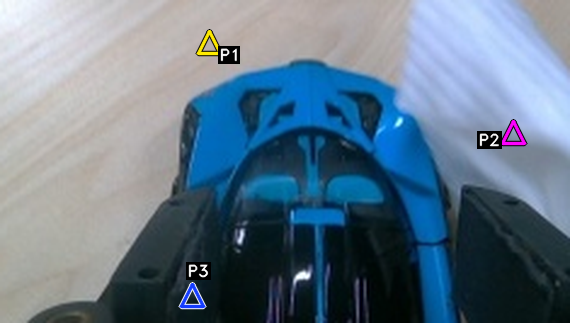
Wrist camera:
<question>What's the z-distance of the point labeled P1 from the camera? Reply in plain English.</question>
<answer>Estimated at 0.185 m.</answer>
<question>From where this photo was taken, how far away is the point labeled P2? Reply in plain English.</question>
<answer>Close to 0.094 m.</answer>
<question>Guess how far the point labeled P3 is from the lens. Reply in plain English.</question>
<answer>Estimated at 0.078 m.</answer>
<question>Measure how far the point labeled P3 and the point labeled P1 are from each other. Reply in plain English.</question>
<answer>Straight line: 0.124 m.</answer>
